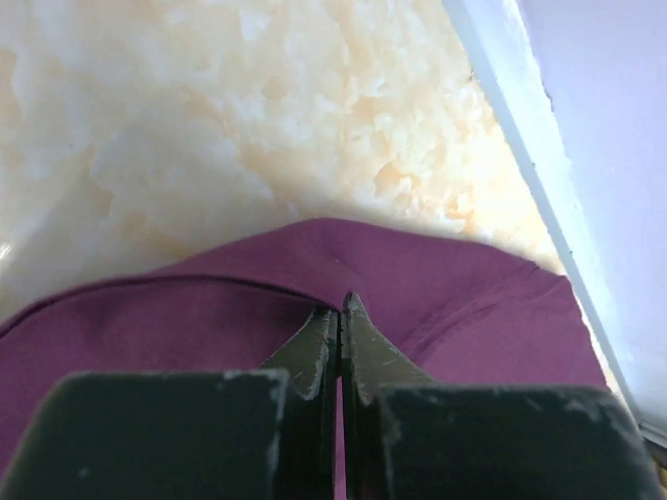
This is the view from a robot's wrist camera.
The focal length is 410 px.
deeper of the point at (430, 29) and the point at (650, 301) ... point at (650, 301)
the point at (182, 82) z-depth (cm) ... 14.8
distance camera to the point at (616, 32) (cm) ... 22.1
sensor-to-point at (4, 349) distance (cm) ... 12.9
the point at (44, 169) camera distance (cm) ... 13.0
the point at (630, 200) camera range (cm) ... 31.6
